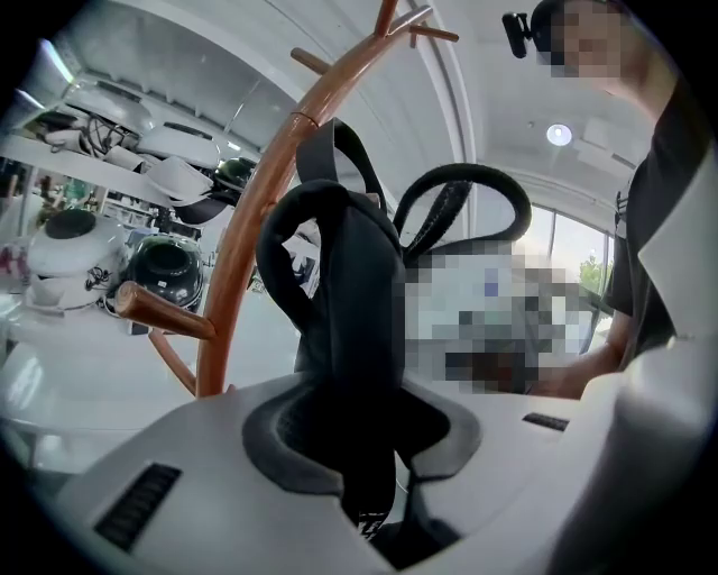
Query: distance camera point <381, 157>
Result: approx. 188.4 centimeters
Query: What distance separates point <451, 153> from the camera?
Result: approx. 124.9 centimeters
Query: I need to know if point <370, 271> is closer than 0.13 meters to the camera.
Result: yes
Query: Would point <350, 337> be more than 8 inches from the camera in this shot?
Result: no
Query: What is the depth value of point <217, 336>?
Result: approx. 12.2 centimeters
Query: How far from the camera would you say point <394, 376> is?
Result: approx. 7.7 centimeters
